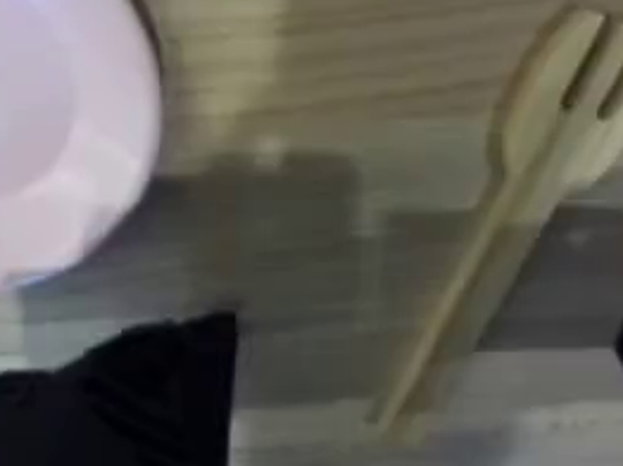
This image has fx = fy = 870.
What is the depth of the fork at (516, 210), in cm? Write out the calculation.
Actual size ≈ 11.3 cm
Edge pixels: (396, 432), (622, 17)
Size in the image = √((622 − 396)² + (432 − 17)²) = 473 px
Distance = focal length × actual size ÷ size in the image = 870 × 11.3 ÷ 473 = 20.8 cm
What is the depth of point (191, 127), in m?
0.18
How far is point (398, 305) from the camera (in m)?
0.21
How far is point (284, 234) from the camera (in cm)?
19.3
